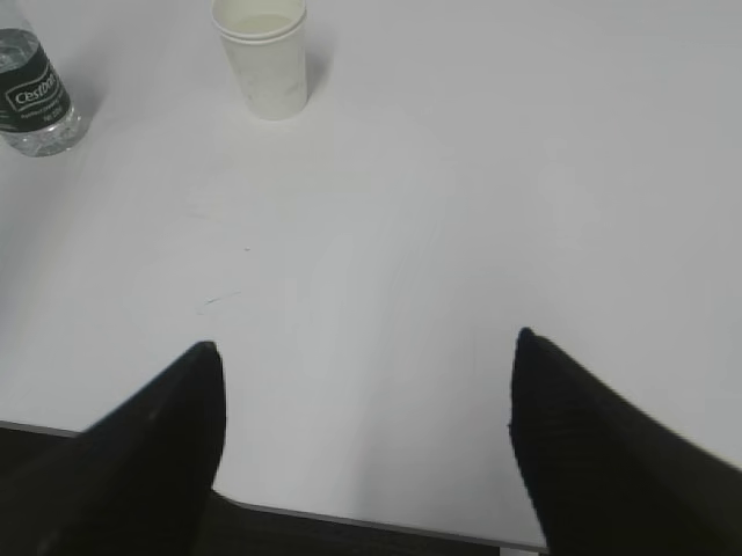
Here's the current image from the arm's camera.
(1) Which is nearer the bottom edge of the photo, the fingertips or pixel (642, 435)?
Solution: pixel (642, 435)
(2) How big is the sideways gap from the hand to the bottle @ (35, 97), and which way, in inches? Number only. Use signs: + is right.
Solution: -9.1
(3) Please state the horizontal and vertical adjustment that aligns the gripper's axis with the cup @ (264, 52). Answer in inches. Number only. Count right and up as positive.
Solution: -2.7, 1.4
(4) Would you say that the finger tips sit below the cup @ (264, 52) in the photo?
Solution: yep
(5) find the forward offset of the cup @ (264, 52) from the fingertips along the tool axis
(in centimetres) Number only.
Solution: 34.7
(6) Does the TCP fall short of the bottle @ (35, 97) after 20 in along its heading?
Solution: nope
